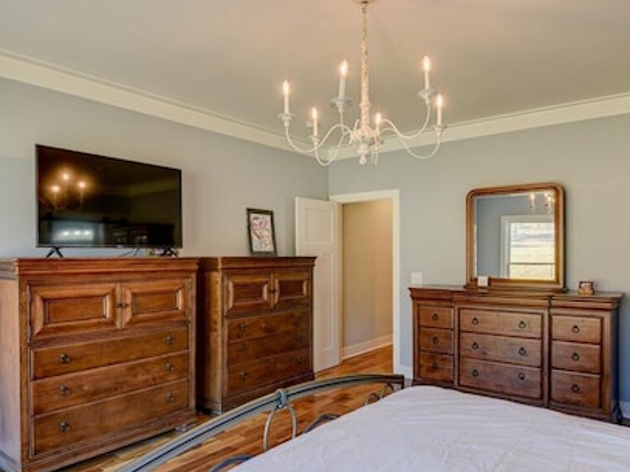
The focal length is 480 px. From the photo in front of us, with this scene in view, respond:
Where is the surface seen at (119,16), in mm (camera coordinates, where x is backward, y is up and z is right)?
(-2596, 1178, -1050)

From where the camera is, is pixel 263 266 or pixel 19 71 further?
pixel 263 266

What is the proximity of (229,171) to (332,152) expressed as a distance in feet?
4.79

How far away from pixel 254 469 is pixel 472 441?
0.76 m

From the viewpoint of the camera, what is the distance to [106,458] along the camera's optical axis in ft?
10.0

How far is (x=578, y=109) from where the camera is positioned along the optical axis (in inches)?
166

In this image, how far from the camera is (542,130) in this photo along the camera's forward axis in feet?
14.5

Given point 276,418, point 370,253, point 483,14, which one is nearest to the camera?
point 483,14

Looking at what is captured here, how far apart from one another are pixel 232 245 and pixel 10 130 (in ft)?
6.93

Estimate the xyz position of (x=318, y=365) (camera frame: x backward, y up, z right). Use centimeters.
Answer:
(-539, -147, 3)

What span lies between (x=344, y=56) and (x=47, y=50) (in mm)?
1868

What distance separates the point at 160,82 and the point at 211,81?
1.31 feet

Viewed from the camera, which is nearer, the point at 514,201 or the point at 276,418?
the point at 276,418

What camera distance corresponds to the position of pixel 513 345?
3.97m

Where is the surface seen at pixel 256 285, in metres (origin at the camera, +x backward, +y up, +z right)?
(-4.14, -0.43, -0.51)

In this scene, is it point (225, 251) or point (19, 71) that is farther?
point (225, 251)

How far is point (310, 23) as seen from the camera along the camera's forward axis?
2.69 m

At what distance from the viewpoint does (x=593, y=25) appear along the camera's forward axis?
2762mm

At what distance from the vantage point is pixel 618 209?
4.07 meters

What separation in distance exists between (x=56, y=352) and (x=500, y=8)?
3137 mm

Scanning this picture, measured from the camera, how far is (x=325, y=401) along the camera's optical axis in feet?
13.8

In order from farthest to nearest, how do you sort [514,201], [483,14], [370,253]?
[370,253]
[514,201]
[483,14]

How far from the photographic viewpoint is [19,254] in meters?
3.17
